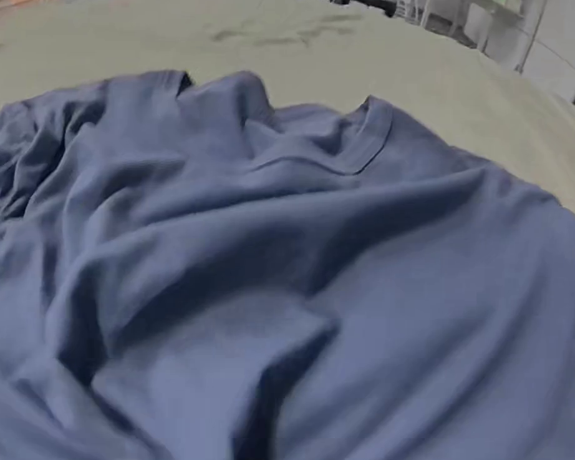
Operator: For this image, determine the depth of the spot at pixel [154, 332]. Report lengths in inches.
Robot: The depth is 4.8 inches.
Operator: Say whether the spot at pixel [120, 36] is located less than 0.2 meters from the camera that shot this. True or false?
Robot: False.
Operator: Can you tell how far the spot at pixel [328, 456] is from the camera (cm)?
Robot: It's 10.9 centimeters away.
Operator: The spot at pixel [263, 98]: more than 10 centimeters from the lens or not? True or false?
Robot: True.
